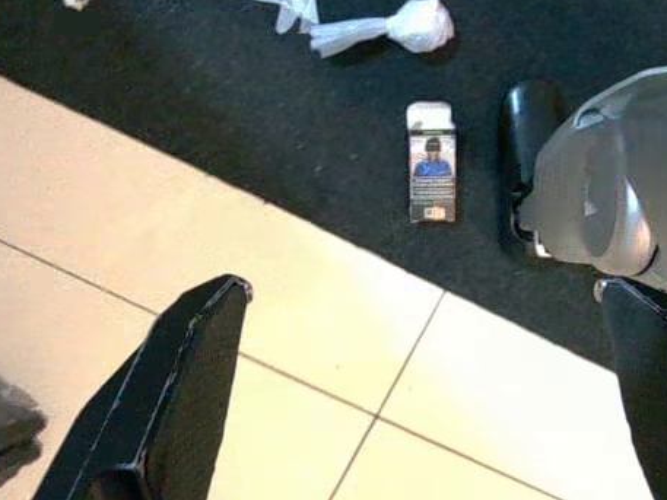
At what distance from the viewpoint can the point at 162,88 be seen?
2.075 ft

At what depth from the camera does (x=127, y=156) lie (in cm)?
66.0

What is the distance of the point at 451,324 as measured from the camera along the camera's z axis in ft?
2.148

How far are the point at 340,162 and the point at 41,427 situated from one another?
19.85 inches

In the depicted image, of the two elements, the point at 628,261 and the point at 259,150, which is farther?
the point at 259,150

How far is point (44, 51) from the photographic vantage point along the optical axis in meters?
0.644

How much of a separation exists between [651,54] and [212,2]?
453 millimetres

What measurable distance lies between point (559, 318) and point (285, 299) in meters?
0.308

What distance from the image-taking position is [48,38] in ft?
2.098

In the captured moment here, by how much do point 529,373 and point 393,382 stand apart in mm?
156

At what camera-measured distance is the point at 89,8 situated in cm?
62.3

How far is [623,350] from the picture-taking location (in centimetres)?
10.1

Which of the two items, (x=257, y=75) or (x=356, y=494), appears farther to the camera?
(x=356, y=494)

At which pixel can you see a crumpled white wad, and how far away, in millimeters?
(418, 22), 548 millimeters

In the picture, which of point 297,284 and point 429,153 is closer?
point 429,153

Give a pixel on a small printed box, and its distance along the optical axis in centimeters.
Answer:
(432, 161), 58.6 centimeters

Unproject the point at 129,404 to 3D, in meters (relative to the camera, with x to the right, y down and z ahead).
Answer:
(-0.025, 0.019, 0.076)

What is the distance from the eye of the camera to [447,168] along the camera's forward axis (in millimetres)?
586

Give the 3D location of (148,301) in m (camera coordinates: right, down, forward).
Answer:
(-0.212, 0.057, 0.702)
